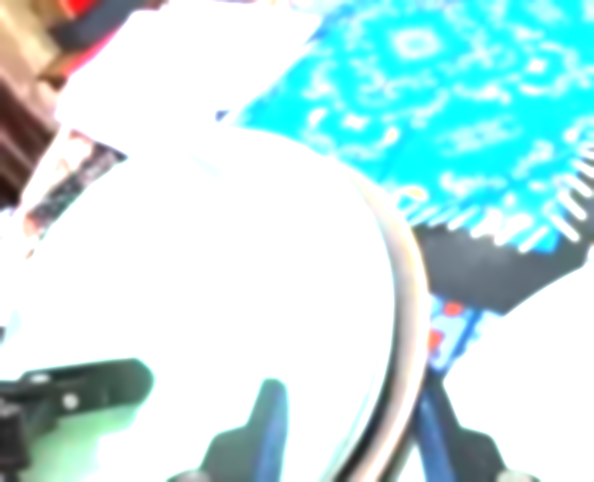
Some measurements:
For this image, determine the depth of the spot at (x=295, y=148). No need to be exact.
It's roughly 146 millimetres from the lens.
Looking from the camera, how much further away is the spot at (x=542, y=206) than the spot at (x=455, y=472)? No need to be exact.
The spot at (x=542, y=206) is farther by 86 millimetres.
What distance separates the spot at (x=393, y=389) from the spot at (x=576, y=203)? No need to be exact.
Best guess: 107 millimetres.
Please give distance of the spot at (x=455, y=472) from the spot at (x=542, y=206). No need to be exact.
Close to 121 millimetres.
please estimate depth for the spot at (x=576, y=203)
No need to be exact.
The camera is 154 millimetres from the spot at (x=576, y=203).
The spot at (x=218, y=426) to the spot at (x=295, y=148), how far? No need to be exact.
Best guess: 99 millimetres.
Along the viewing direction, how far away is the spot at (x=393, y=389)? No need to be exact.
That's 108 millimetres.
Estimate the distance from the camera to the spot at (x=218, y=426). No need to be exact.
155 millimetres or so.
